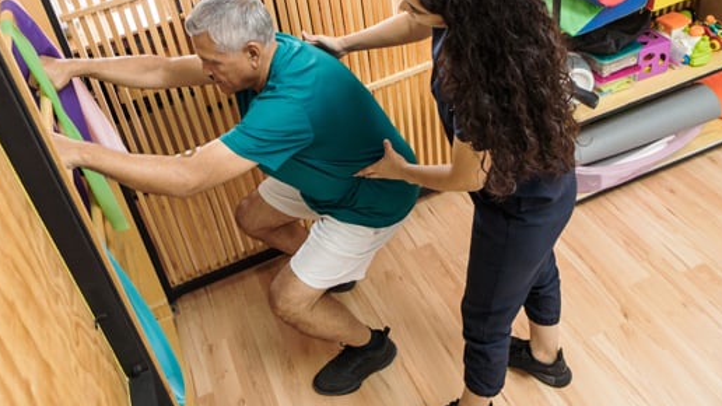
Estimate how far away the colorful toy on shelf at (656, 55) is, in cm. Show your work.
Endpoints: (652, 29), (652, 77)
True span ≈ 18.9 cm
Span in pixels = 77 − 29 = 48 px
Focal length ≈ 680 px
Depth = focal length × true span ÷ span in pixels = 680 × 18.9 ÷ 48 = 267.7 cm
